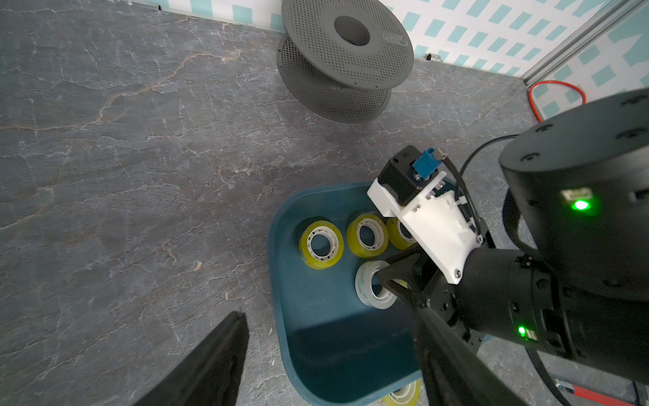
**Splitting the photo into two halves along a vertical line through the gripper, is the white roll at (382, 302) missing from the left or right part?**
left

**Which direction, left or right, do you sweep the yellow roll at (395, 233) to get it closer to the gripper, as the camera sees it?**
left

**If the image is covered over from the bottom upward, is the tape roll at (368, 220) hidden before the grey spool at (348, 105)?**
yes

